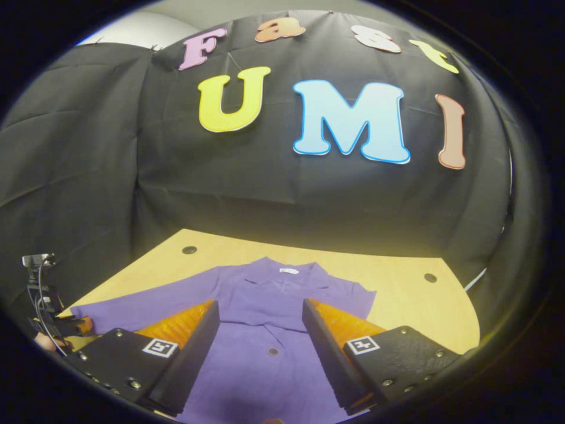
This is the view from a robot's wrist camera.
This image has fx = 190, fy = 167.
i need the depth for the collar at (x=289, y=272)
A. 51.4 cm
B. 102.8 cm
A
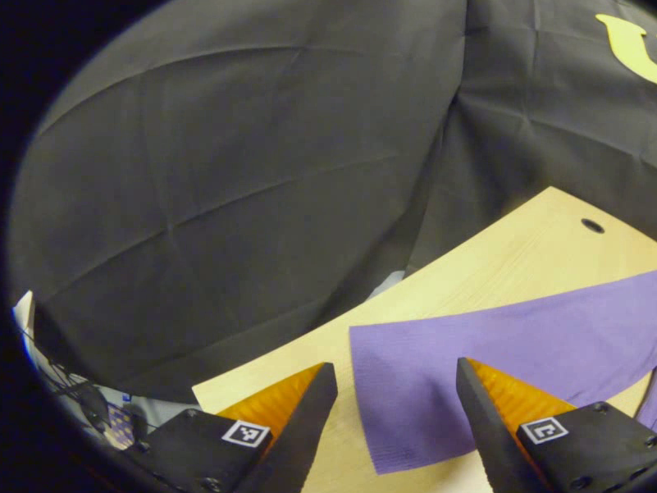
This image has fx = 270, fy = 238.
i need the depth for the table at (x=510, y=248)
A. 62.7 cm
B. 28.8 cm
B
